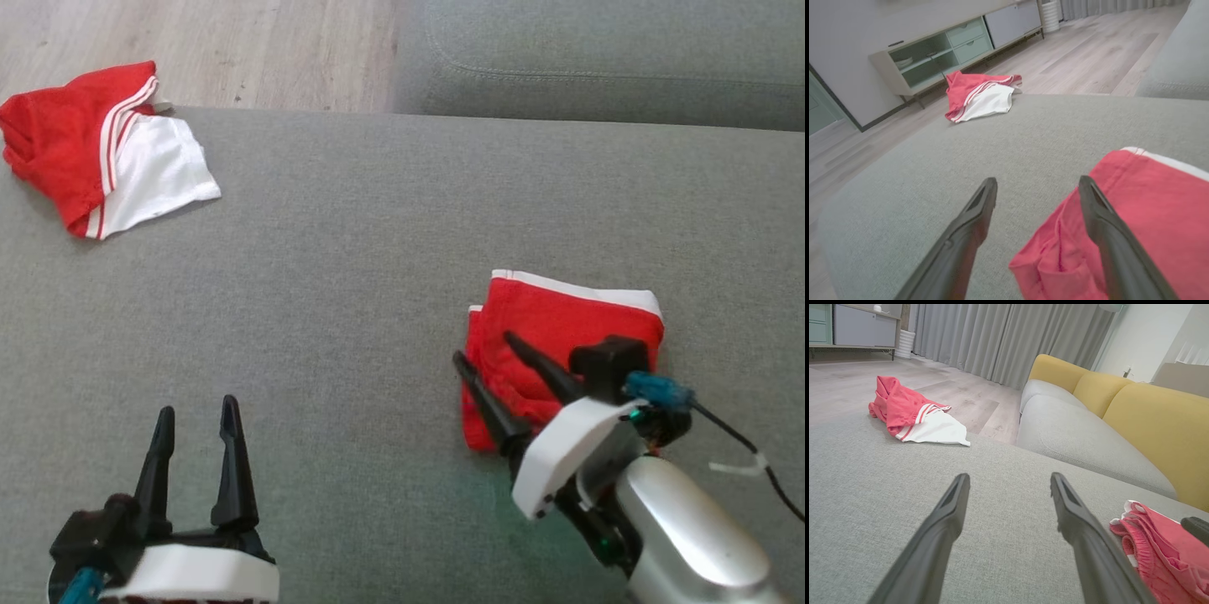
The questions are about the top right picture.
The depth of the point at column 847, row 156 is 1.637 m.
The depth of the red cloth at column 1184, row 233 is 0.097 m.
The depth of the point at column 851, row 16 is 1.760 m.
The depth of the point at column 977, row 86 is 0.509 m.
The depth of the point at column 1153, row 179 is 0.129 m.
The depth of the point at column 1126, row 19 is 2.466 m.
